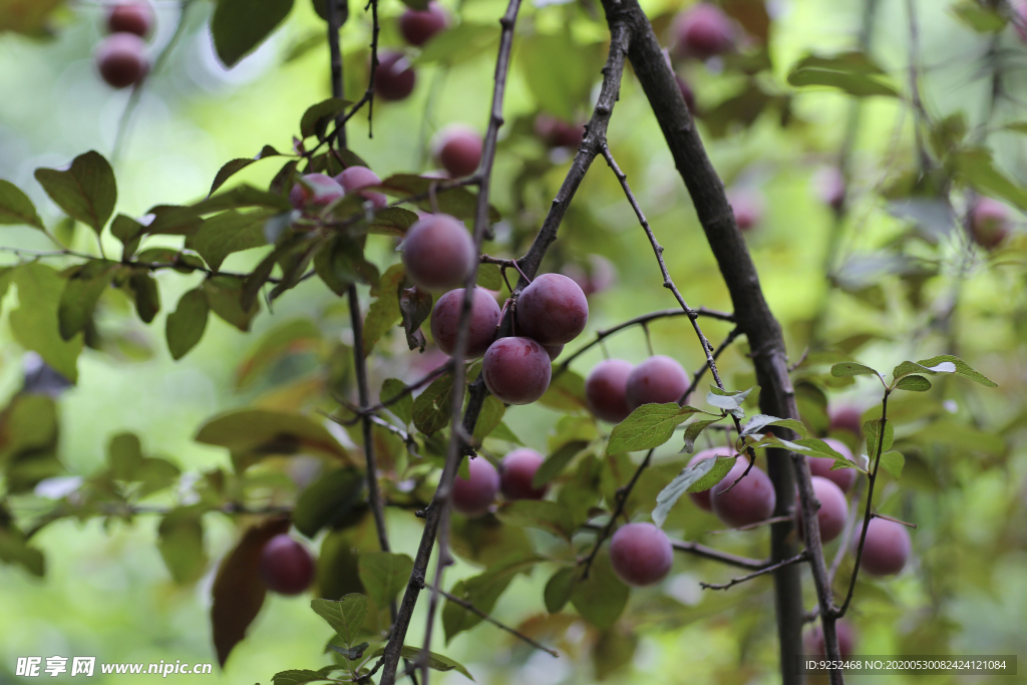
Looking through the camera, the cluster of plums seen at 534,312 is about 312 mm away.
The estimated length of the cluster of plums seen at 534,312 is 65 mm.
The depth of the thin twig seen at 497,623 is 385 mm.
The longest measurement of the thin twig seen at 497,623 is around 55 mm.
